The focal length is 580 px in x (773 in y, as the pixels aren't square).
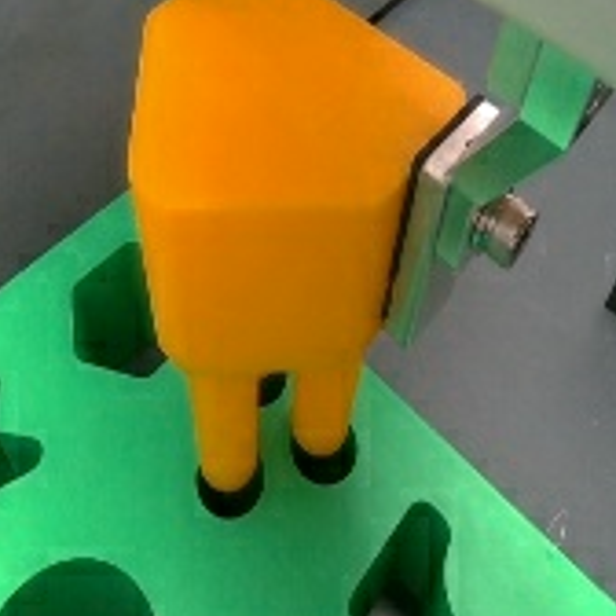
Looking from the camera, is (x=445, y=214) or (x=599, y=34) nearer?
(x=599, y=34)

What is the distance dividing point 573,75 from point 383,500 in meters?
0.120

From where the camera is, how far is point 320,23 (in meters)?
0.122

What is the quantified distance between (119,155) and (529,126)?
0.253 m

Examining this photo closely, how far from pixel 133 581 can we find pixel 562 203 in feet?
0.916

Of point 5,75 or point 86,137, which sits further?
point 86,137

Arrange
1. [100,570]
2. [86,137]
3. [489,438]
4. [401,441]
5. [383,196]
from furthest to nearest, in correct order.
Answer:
[86,137]
[489,438]
[401,441]
[100,570]
[383,196]

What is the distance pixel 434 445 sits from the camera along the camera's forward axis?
0.633 feet

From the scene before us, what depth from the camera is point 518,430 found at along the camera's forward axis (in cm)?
25.7

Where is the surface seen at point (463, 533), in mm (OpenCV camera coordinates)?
(47, 52, 178)

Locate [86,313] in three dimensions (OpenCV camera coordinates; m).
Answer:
(-0.091, 0.002, 0.229)

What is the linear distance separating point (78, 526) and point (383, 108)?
0.131 m

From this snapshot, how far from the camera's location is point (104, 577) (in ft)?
0.569

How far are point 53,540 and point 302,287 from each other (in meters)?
0.112

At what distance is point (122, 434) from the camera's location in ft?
0.616

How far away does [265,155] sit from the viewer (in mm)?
101

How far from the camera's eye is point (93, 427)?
0.618ft

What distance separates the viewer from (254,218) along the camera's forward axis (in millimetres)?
97

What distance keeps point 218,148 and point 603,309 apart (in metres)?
0.255

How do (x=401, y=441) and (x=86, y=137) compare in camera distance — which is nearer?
(x=401, y=441)

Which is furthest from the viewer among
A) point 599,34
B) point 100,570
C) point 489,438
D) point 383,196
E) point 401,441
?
point 489,438

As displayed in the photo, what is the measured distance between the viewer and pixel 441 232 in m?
0.107

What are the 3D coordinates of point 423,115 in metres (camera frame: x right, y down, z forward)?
(0.022, -0.027, 0.110)
